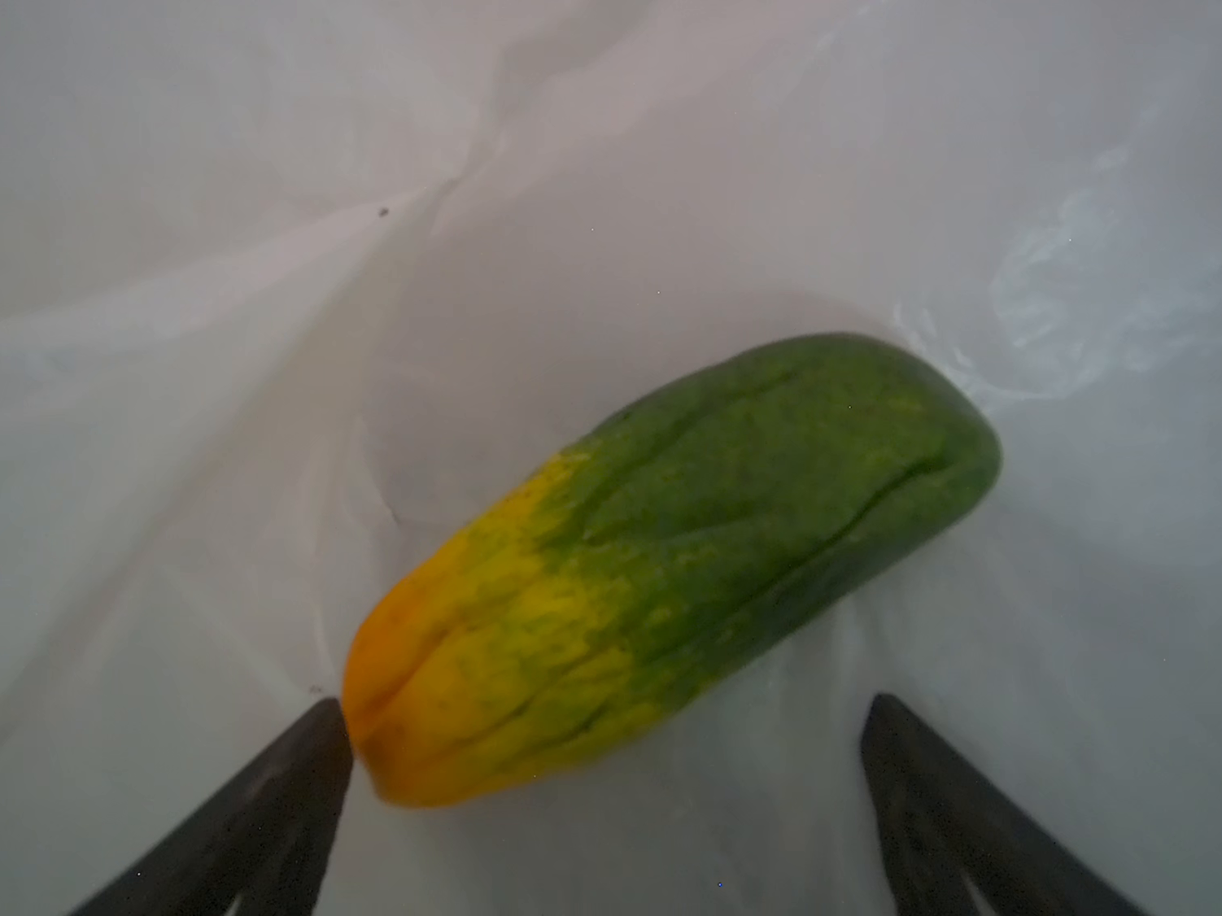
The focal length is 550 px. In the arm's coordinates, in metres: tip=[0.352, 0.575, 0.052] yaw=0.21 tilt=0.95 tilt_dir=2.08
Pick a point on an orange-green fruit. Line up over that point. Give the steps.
Orange-green fruit: pixel (550, 592)
Spot straight below the gripper: (599, 732)
Offset right in the picture: about -0.003 m
Offset up in the picture: about 0.020 m
Picture right, in the arm's axes = (cos(yaw), sin(yaw)) = (cos(0.21), sin(0.21)) = (0.978, 0.208)
Picture up, in the arm's axes = (-sin(yaw), cos(yaw)) = (-0.208, 0.978)
Move = offset right * picture right + offset up * picture up = -0.003 * (0.978, 0.208) + 0.020 * (-0.208, 0.978) = (-0.007, 0.019) m
Goal = tip + move = (0.352, 0.575) + (-0.007, 0.019) = (0.345, 0.594) m
Length of the move = sqrt((-0.007)^2 + 0.019^2) = 0.02025 m
Lined up already (within 0.02 m)? 0.02025 >= 0.02, so no
